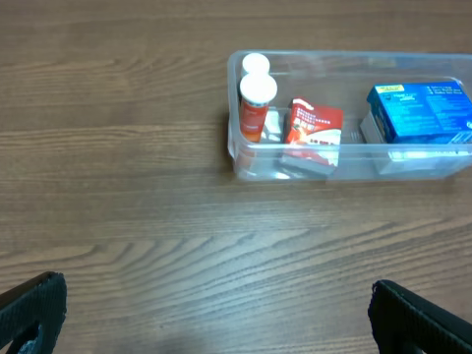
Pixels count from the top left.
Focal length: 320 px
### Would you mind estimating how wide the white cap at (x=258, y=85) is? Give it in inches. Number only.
1.3

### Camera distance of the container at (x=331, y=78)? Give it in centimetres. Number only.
40.8

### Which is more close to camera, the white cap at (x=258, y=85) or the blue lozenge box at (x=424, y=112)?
white cap

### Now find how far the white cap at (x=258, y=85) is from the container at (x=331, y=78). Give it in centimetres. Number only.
16.1

